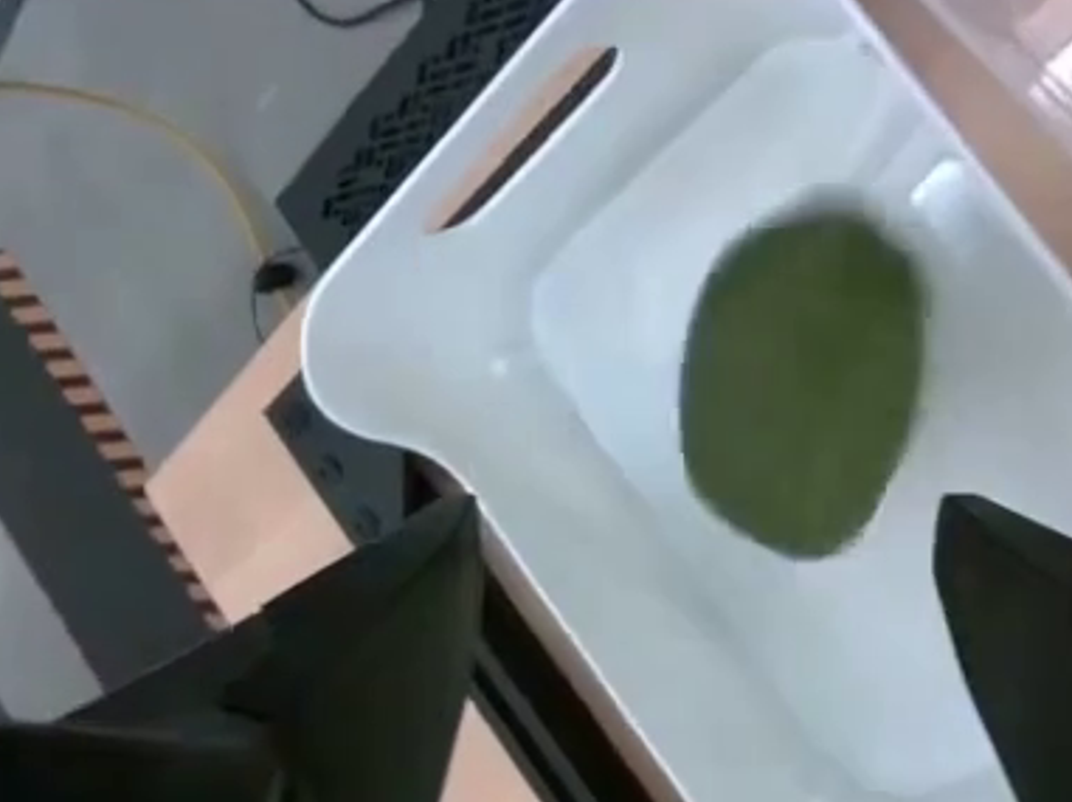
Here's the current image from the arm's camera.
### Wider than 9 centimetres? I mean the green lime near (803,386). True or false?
False

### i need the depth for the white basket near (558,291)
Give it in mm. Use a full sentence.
The distance between the lens and the white basket near (558,291) is 262 millimetres.

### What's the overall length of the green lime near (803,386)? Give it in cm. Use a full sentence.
The longest visible dimension of the green lime near (803,386) is 9.2 centimetres.

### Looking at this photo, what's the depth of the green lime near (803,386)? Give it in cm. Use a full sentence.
The camera sees the green lime near (803,386) at a depth of 23.6 centimetres.

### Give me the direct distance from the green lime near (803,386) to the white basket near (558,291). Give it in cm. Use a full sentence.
The green lime near (803,386) and the white basket near (558,291) are 7.5 centimetres apart.

